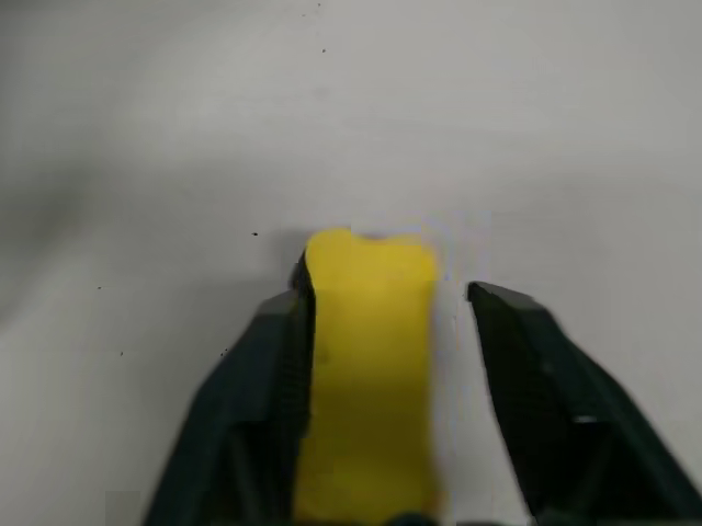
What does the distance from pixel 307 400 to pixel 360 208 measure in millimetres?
63

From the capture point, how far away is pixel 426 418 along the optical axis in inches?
3.62

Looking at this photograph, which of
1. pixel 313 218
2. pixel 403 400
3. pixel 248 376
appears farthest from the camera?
pixel 313 218

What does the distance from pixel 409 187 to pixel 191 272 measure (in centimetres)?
7.0

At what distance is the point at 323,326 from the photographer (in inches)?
3.96

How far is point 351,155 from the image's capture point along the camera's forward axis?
0.14m

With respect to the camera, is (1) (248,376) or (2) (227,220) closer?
(1) (248,376)

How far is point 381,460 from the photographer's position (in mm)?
86

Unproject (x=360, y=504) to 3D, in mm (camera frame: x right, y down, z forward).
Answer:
(3, 47, 83)

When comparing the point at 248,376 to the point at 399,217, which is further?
the point at 399,217

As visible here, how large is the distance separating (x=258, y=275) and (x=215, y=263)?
12 mm

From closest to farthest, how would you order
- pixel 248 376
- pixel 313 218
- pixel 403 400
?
pixel 248 376, pixel 403 400, pixel 313 218

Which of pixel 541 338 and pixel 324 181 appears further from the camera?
pixel 324 181

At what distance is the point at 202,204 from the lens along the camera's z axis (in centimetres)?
12.5

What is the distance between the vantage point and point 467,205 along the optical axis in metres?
0.14

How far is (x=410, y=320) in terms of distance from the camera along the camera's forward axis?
3.88 inches

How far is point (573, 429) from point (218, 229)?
9.7 centimetres

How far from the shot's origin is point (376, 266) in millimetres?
106

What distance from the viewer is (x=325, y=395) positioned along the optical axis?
0.09 m

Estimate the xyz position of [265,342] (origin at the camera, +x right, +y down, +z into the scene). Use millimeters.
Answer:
(-13, 14, 73)

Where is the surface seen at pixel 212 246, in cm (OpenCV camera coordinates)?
(-3.7, -0.5, 12.0)

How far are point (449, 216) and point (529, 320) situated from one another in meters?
0.06
